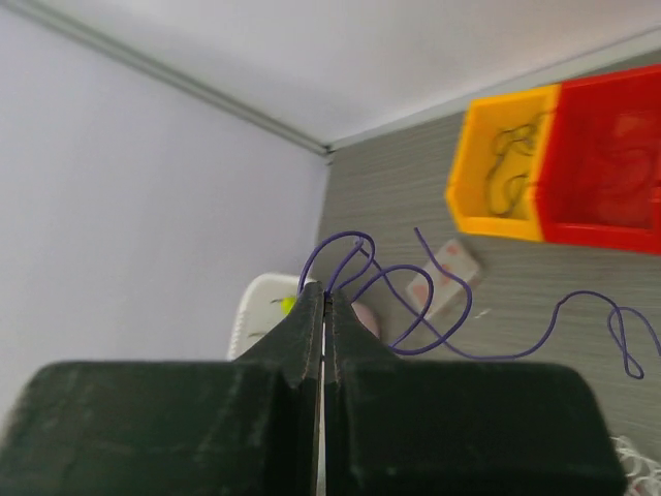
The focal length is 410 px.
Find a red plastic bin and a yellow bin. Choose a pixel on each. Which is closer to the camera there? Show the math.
Red plastic bin: pixel (600, 178), depth ~ 47.9 cm
Yellow bin: pixel (499, 159), depth ~ 58.5 cm
Comparison: 47.9 < 58.5
Closer to the camera: red plastic bin
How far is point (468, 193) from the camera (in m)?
0.568
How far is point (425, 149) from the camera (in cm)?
71.9
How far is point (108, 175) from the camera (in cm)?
71.5
